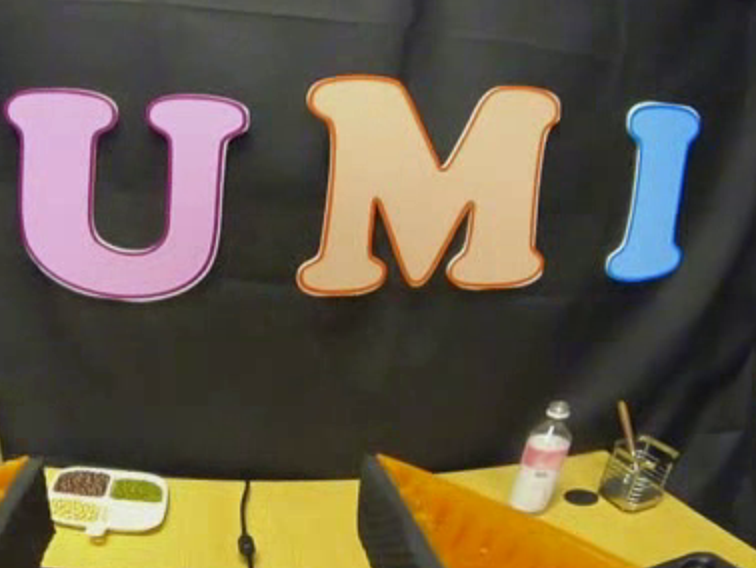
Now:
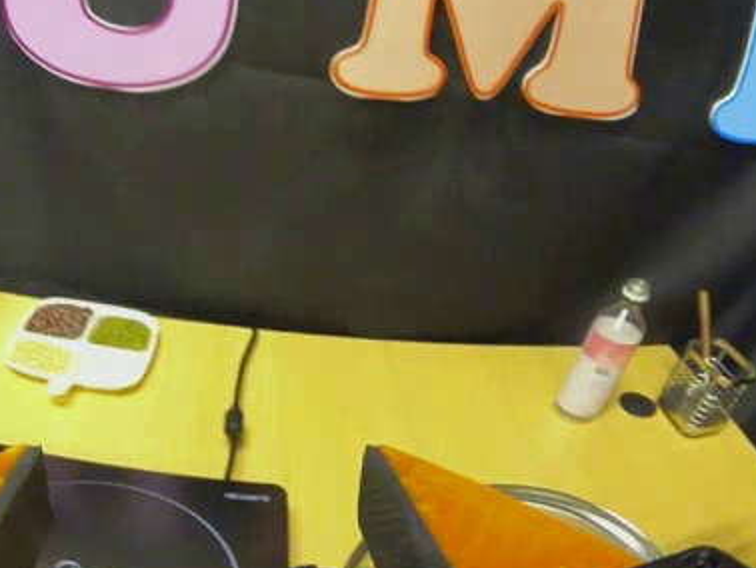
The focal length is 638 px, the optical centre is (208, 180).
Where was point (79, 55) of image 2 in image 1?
[89, 272]
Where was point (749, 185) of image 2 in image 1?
[651, 309]
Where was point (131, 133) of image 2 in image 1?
[133, 332]
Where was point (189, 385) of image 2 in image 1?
[201, 523]
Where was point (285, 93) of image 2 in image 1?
[261, 297]
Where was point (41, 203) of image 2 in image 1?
[54, 390]
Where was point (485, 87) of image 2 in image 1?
[417, 277]
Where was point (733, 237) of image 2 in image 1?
[644, 352]
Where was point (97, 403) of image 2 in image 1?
[127, 541]
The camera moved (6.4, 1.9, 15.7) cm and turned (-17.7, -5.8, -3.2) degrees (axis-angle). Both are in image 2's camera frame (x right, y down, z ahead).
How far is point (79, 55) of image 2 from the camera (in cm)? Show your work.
Same point in image 1: (89, 272)
Lens distortion: too large to triangulate
Depth ≈ 61.8 cm
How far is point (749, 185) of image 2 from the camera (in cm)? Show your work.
Same point in image 1: (651, 309)
Lens distortion: too large to triangulate
Depth ≈ 59.2 cm
